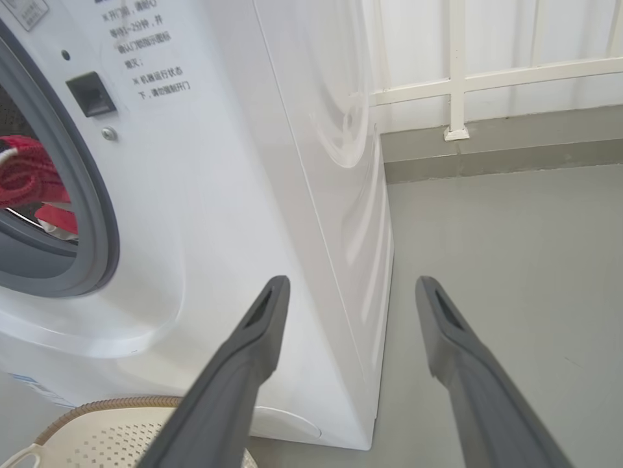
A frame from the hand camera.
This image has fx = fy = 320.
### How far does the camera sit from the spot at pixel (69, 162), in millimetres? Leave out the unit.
218

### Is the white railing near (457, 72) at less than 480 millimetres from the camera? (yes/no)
no

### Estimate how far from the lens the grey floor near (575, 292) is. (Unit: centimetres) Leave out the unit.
48.6

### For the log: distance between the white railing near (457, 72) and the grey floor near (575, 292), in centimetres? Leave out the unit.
62.0

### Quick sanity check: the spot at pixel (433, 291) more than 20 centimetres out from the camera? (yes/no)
no

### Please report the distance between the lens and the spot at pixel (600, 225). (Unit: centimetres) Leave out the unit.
58.2

